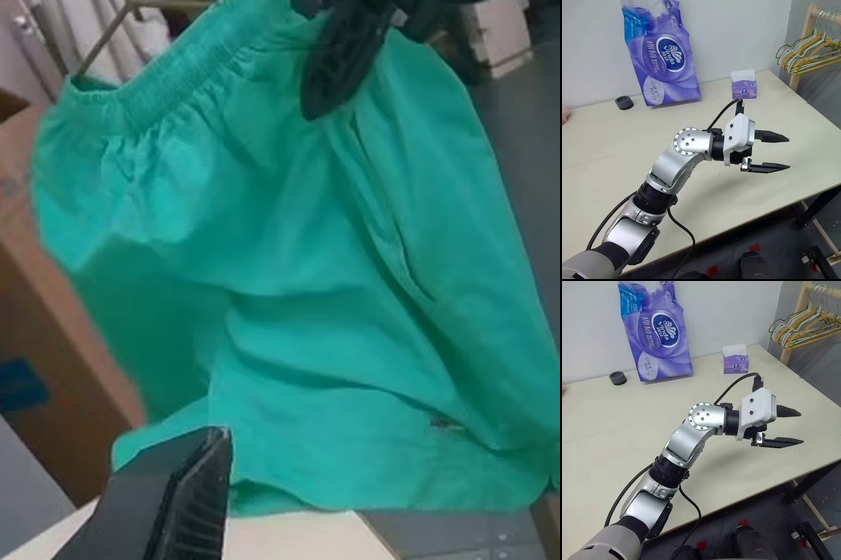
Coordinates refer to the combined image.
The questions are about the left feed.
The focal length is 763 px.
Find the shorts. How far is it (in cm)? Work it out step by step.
Location: (310, 287)
Endpoints: (201, 17), (373, 510)
Size in the image = √((373 - 201)² + (510 - 17)²) = 522 px
Actual size ≈ 26.9 cm
Distance from the camera = focal length · actual size / size in the image = 763 · 26.9 / 522 = 39.3 cm
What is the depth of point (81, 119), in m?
0.395
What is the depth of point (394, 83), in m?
0.367
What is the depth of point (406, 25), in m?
0.351
